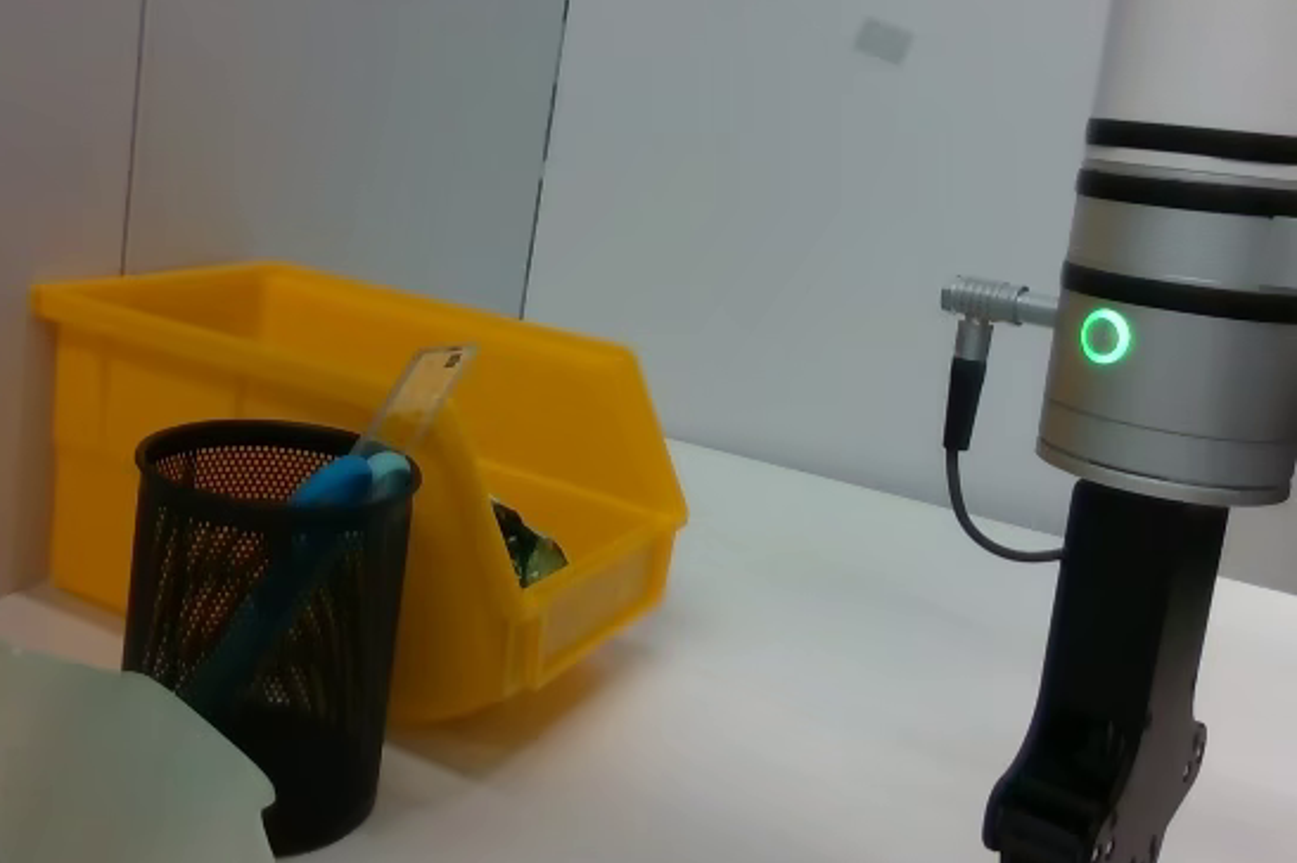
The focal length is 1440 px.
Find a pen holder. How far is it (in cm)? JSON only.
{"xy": [231, 560], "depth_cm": 39.4}
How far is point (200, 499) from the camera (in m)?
0.391
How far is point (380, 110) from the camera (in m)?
0.732
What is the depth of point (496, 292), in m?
0.913
